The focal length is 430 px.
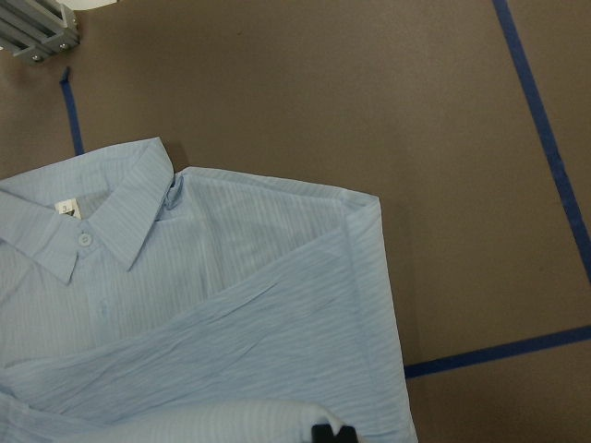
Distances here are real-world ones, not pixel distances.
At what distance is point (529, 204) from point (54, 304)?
0.430 metres

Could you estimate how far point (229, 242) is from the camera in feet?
1.239

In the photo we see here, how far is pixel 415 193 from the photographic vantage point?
347 mm

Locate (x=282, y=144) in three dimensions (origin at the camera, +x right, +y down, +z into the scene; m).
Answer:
(-0.013, -0.067, 0.375)

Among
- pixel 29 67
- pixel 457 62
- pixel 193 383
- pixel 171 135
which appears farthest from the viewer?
pixel 29 67

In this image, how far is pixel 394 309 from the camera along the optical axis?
34.3cm

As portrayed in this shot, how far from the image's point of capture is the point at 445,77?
1.145 feet

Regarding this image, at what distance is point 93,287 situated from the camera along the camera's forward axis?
1.322 ft

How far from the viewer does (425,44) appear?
0.355 m

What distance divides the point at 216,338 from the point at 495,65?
1.061ft

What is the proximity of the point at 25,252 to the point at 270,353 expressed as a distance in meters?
0.266

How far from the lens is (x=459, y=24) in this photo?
35.0 centimetres

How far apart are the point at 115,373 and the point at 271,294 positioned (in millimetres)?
163

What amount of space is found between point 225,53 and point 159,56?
68 mm

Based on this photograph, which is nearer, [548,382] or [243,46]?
[548,382]

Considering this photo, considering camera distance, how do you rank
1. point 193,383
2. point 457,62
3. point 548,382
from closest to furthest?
point 548,382
point 457,62
point 193,383

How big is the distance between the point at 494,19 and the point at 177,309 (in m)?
0.362

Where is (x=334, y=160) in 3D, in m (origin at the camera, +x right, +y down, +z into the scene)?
(0.033, -0.051, 0.364)

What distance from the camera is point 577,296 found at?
31.5 centimetres

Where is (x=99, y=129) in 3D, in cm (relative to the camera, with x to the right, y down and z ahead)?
(-19.3, -8.8, 41.7)

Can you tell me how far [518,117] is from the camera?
334mm

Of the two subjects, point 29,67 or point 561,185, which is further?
point 29,67

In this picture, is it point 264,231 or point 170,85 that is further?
point 170,85
